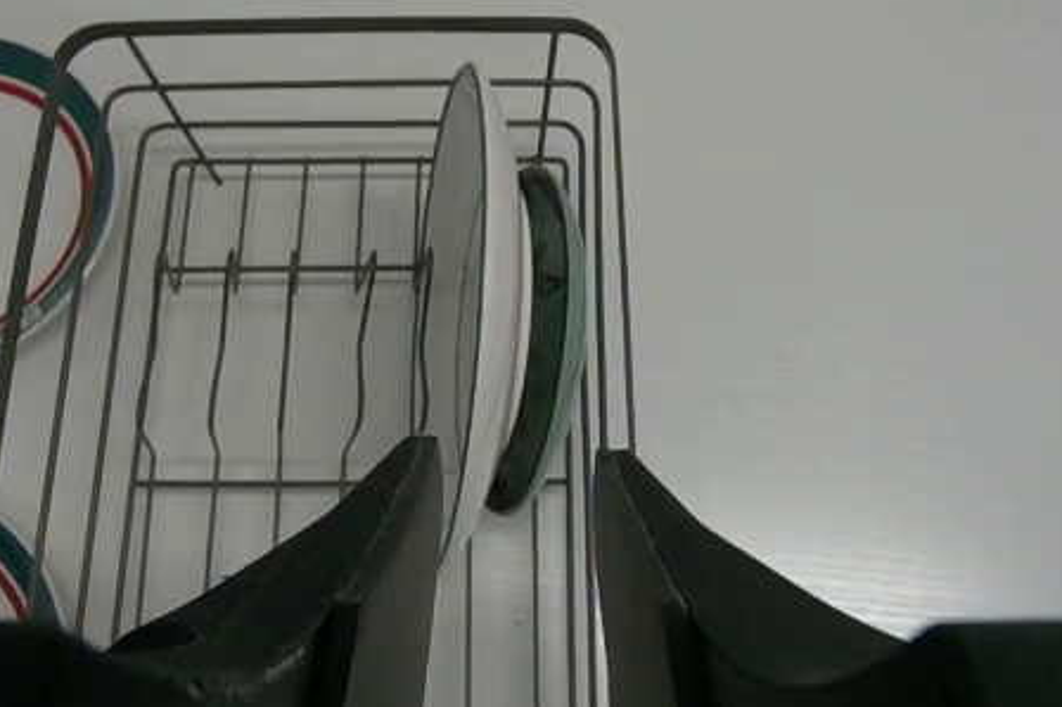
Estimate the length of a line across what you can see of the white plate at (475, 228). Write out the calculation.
Physical size ≈ 16.8 cm
Edge pixels: (465, 542), (478, 70)
Size in the image = √((478 − 465)² + (542 − 70)²) = 472 px
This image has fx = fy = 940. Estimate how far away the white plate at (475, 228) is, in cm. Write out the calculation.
Depth = focal length × physical size ÷ size in the image = 940 × 16.8 ÷ 472 = 33.5 cm
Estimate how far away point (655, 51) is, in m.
0.540
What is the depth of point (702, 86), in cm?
53.3
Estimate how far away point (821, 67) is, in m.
0.537
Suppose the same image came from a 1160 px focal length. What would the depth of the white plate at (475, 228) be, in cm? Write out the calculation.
Depth = focal length × physical size ÷ size in the image = 1160 × 16.8 ÷ 472 = 41.3 cm
